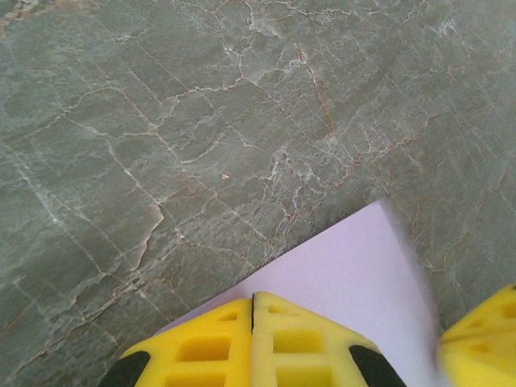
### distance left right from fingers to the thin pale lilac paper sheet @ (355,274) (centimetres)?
About 3.6 cm right.

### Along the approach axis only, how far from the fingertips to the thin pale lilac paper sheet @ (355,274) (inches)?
Approximately 1.0 in.

